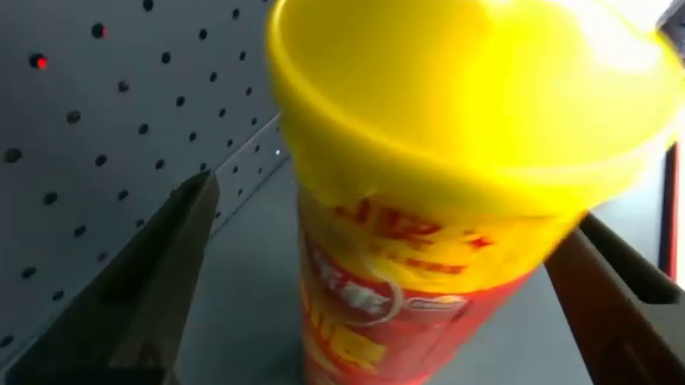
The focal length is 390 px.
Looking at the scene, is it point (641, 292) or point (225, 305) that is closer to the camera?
point (641, 292)

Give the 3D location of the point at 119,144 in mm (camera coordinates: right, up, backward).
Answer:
(-107, 23, -186)

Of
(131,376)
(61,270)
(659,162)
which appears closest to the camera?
(131,376)

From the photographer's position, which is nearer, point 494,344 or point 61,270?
point 61,270

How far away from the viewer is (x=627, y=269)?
0.286ft

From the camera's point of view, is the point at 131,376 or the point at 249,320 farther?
the point at 249,320

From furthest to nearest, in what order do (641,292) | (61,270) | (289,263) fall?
1. (289,263)
2. (61,270)
3. (641,292)

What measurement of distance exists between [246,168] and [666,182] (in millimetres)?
349

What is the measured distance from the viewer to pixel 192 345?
0.753 ft

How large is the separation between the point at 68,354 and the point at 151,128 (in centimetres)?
15.5

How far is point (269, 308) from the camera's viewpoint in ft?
0.806

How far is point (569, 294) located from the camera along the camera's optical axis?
0.099 metres

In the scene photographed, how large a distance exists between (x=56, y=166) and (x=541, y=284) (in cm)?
28.4

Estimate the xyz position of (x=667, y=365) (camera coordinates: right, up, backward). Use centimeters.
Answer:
(5.8, -3.1, -6.9)

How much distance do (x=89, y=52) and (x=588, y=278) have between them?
0.625 ft

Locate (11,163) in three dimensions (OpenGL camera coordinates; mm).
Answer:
(-127, 11, -148)

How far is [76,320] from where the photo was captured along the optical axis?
71 mm

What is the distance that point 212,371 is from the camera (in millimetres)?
220

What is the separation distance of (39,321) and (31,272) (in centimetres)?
2.8

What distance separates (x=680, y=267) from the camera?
27.9 centimetres

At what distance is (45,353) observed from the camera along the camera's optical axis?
6.5 centimetres

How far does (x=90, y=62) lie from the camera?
0.160 meters
